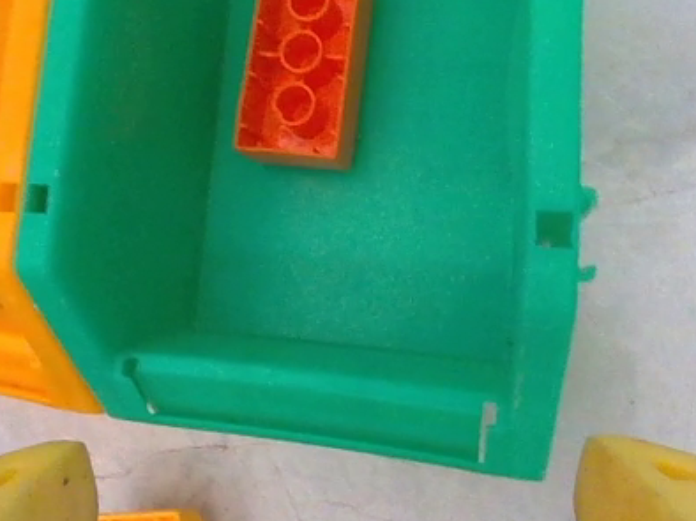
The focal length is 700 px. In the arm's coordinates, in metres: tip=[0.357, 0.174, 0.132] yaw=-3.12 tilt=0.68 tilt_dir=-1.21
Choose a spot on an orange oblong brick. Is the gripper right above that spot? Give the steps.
Orange oblong brick: pixel (304, 71)
Where the gripper would land: (414, 416)
Error right in the picture ~ -0.032 m
Error up in the picture ~ 0.096 m
Picture right, in the arm's axes = (cos(yaw), sin(yaw)) = (cos(-3.12), sin(-3.12)) = (-1.000, -0.022)
Picture up, in the arm's axes = (-sin(yaw), cos(yaw)) = (0.022, -1.000)
Move = error right * picture right + error up * picture up = -0.032 * (-1.000, -0.022) + 0.096 * (0.022, -1.000) = (0.034, -0.095) m
Goal = tip + move = (0.357, 0.174) + (0.034, -0.095) = (0.391, 0.079) m
Distance to move = sqrt(0.034**2 + (-0.095)**2) = 0.101 m
Lined up (within 0.02 m)? 0.101 >= 0.02, so no
